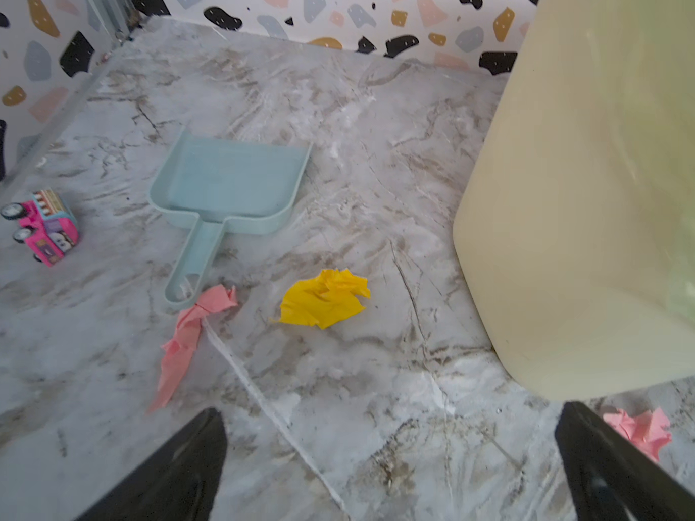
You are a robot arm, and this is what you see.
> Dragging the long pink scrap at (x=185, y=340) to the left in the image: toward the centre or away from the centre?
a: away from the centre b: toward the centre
a
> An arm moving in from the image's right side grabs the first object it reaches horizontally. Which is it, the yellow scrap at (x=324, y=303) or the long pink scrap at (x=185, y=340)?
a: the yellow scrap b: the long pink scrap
a
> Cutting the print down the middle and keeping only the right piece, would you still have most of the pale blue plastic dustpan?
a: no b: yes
a
